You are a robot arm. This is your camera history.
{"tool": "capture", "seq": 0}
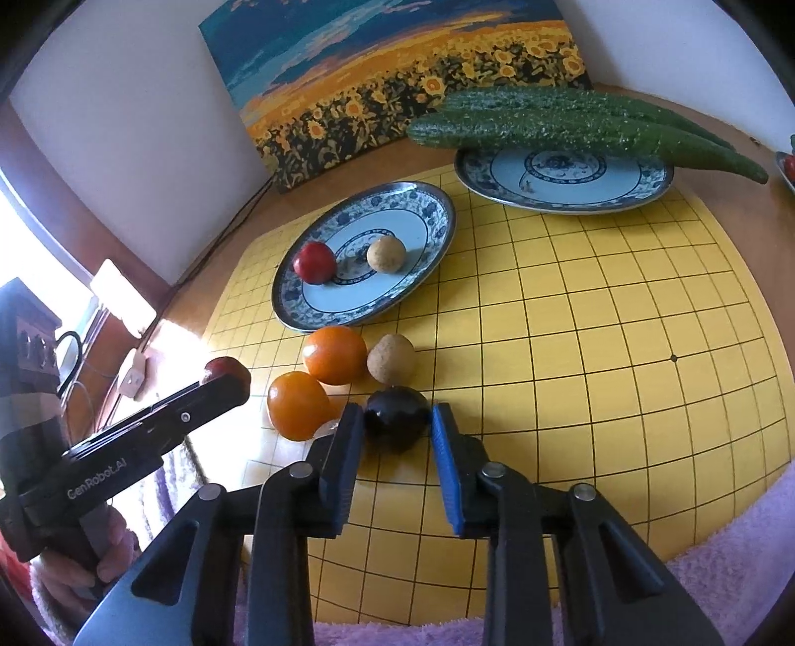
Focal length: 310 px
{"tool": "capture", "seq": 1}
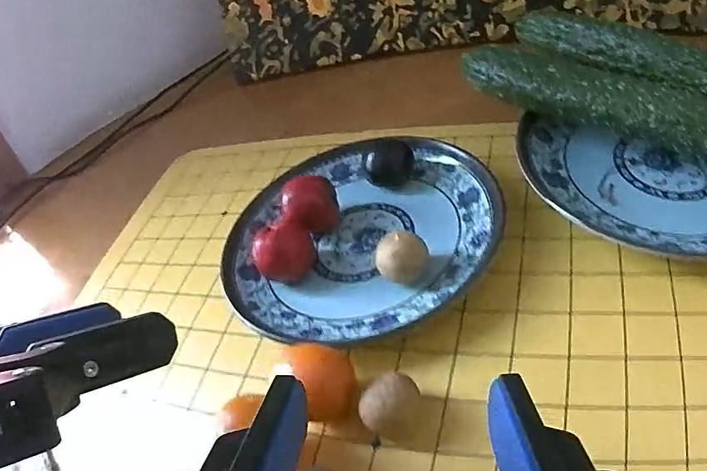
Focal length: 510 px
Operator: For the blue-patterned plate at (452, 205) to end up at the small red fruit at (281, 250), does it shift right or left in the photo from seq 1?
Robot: left
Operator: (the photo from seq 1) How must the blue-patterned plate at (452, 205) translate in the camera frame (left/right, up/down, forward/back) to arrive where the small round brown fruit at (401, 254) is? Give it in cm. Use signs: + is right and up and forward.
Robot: (-2.7, -2.6, -4.4)
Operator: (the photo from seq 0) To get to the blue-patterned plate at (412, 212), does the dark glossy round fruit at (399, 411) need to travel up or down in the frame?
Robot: up
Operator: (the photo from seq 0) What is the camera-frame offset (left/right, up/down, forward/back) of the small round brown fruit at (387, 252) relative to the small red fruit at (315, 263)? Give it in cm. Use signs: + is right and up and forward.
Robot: (+5.0, +0.0, -2.4)
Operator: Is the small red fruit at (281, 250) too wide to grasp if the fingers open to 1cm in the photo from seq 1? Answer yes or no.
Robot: Yes.
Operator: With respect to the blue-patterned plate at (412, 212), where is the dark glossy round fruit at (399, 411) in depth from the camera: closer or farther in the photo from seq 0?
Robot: closer
